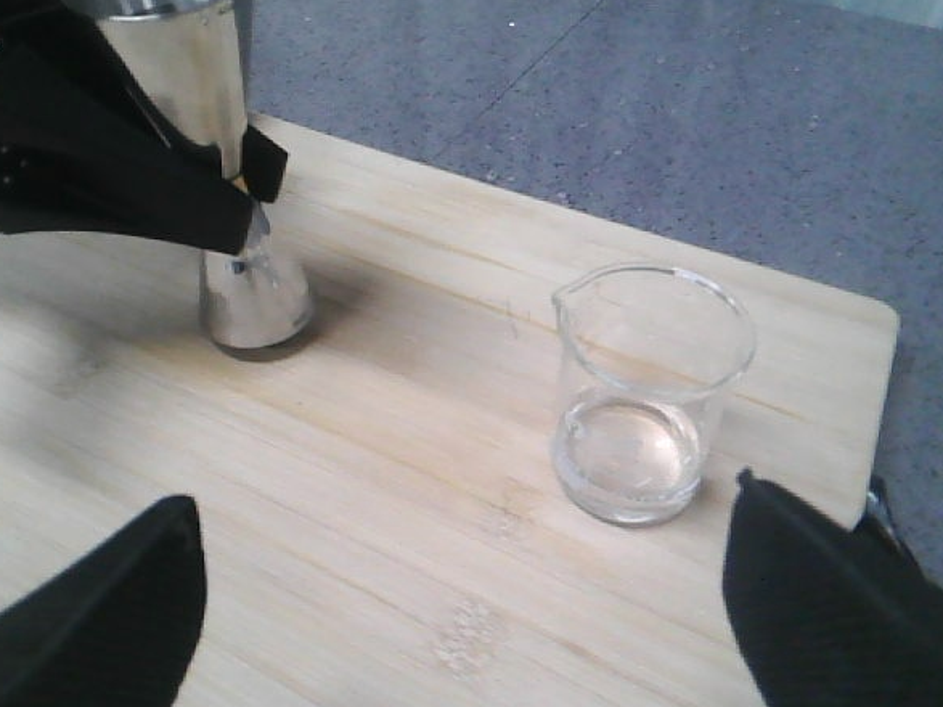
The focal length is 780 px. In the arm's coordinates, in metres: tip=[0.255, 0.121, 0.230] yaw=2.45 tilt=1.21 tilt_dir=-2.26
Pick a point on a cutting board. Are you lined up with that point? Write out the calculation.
Cutting board: pixel (410, 579)
Going straight down, the gripper lands: below the picture
Offset right in the picture ~ -0.018 m
Offset up in the picture ~ 0.048 m
Picture right, in the arm's axes = (cos(yaw), sin(yaw)) = (cos(2.45), sin(2.45)) = (-0.770, 0.638)
Picture up, in the arm's axes = (-sin(yaw), cos(yaw)) = (-0.638, -0.770)
Move = offset right * picture right + offset up * picture up = -0.018 * (-0.770, 0.638) + 0.048 * (-0.638, -0.770) = (-0.017, -0.048) m
Goal = tip + move = (0.255, 0.121) + (-0.017, -0.048) = (0.238, 0.073) m
Distance to move = sqrt((-0.017)**2 + (-0.048)**2) = 0.051 m
Lined up (within 0.02 m)? 0.051 >= 0.02, so no
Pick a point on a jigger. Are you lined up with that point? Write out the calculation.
Jigger: pixel (174, 18)
Going straight down, the gripper lands: below the picture
Offset right in the picture ~ -0.066 m
Offset up in the picture ~ 0.119 m
Picture right, in the arm's axes = (cos(yaw), sin(yaw)) = (cos(2.45), sin(2.45)) = (-0.770, 0.638)
Picture up, in the arm's axes = (-sin(yaw), cos(yaw)) = (-0.638, -0.770)
Move = offset right * picture right + offset up * picture up = -0.066 * (-0.770, 0.638) + 0.119 * (-0.638, -0.770) = (-0.025, -0.134) m
Goal = tip + move = (0.255, 0.121) + (-0.025, -0.134) = (0.230, -0.013) m
Distance to move = sqrt((-0.025)**2 + (-0.134)**2) = 0.136 m
Lined up (within 0.02 m)? 0.136 >= 0.02, so no
